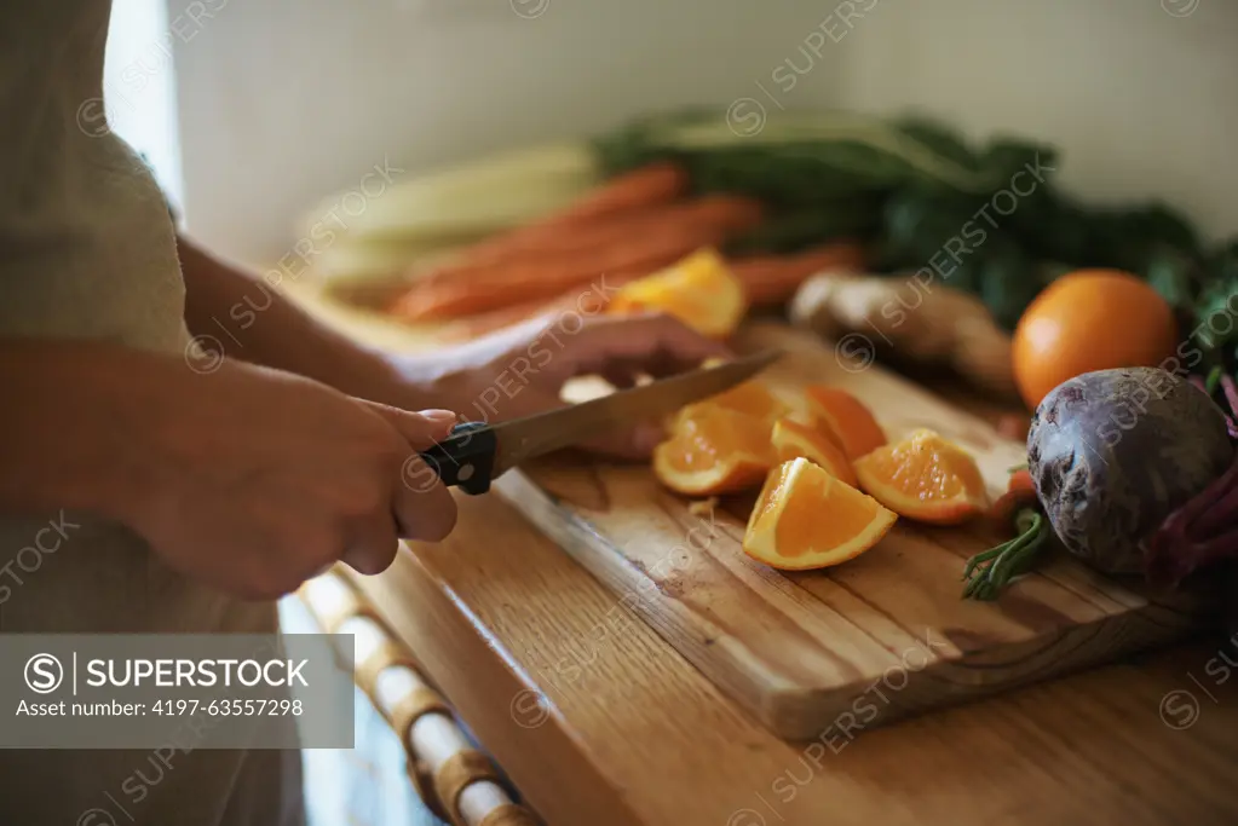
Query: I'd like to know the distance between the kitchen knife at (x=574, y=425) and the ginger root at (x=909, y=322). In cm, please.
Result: Looks like 21.7 cm.
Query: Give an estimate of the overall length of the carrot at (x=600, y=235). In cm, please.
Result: around 20.0 cm
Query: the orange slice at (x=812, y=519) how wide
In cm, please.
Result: About 4.0 cm across.
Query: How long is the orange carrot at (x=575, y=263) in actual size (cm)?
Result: around 21.1 cm
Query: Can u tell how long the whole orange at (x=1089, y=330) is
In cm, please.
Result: I'd say 7.1 cm.
